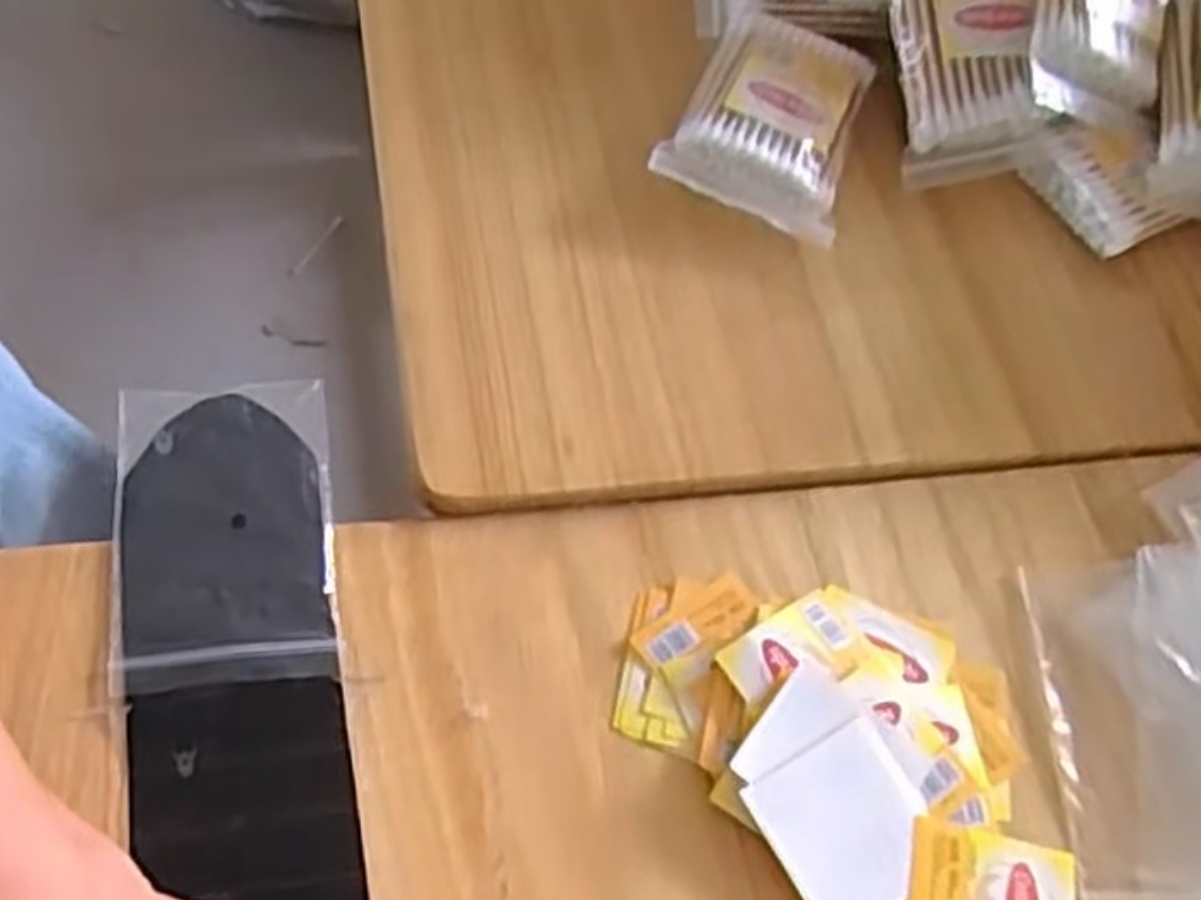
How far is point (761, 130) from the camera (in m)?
0.42
